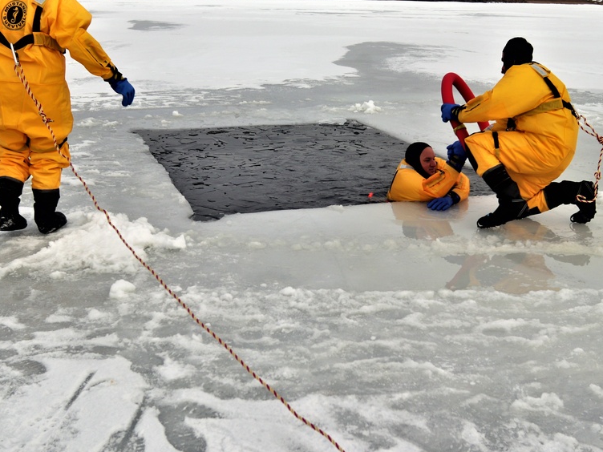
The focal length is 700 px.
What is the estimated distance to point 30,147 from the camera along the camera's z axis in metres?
3.83

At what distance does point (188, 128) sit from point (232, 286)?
378cm

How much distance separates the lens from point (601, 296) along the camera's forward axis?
311cm

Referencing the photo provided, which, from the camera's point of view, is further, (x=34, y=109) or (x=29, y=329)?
(x=34, y=109)

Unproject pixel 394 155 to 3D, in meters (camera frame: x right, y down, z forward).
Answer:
(0.76, -0.58, 5.70)

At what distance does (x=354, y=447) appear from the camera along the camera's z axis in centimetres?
207

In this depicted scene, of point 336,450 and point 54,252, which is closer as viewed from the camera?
point 336,450

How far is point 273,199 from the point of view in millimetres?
4529

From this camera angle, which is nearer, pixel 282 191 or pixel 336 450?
pixel 336 450

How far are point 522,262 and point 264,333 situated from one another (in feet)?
4.93

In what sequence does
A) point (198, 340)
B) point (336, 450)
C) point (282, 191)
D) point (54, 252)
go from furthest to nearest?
point (282, 191) → point (54, 252) → point (198, 340) → point (336, 450)

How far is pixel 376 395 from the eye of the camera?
7.68 feet

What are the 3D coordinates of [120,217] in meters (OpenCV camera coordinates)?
(-1.02, -0.05, 4.00)

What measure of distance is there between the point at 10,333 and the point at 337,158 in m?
3.34

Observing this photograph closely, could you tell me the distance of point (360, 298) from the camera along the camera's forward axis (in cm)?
308

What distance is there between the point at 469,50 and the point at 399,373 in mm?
12259

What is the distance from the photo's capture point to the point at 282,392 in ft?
7.73

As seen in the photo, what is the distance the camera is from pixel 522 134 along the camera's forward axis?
392cm

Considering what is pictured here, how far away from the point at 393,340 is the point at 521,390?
21.3 inches

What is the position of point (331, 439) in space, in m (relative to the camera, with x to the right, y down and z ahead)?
(0.09, 0.64, 2.09)

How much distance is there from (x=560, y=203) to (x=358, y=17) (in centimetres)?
1848

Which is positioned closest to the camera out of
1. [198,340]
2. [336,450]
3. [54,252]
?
[336,450]

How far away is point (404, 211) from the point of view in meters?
4.35
